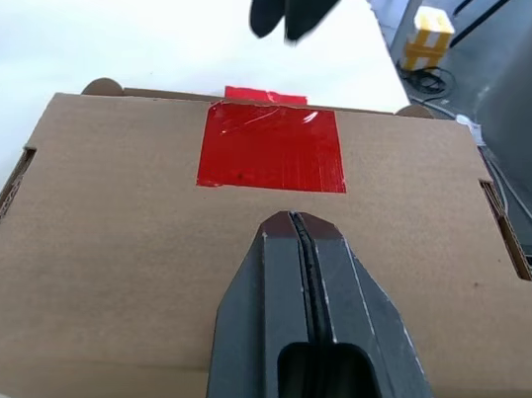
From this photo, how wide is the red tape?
45 mm.
